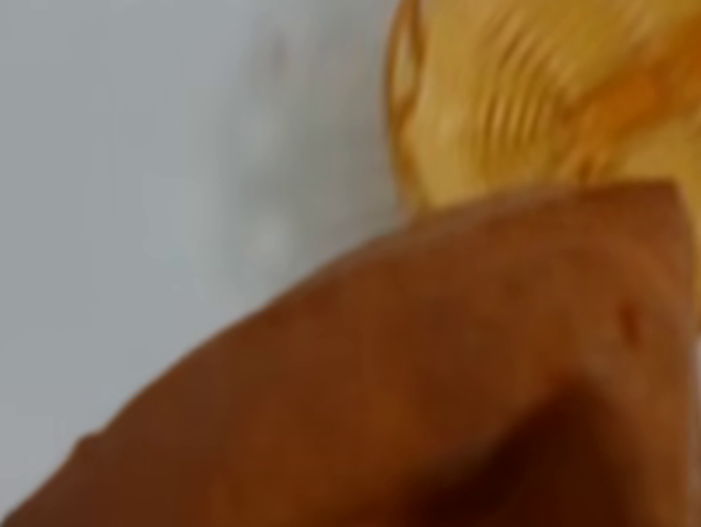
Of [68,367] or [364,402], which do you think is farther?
[68,367]

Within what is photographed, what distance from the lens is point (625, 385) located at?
8.8cm

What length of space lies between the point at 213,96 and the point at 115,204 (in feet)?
0.11

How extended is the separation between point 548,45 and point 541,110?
0.02m

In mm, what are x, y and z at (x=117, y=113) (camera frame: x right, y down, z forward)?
(-54, -35, 326)

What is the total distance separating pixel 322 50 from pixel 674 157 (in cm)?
8.4

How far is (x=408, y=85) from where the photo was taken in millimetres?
325

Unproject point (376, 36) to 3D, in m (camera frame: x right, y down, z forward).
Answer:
(0.006, -0.054, 0.335)

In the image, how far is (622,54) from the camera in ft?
1.07

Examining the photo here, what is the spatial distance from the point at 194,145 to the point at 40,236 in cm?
4.1

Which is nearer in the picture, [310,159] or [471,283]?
[471,283]

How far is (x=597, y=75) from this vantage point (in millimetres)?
326

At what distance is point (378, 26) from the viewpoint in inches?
13.22

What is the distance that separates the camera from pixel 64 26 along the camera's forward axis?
0.33 metres

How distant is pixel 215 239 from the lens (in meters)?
0.32

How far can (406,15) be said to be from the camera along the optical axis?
1.090 ft

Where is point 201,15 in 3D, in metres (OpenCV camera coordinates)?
(-0.035, -0.059, 0.333)

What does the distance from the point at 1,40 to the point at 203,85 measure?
0.163ft

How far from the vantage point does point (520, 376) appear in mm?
87

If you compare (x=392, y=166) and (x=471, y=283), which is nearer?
(x=471, y=283)
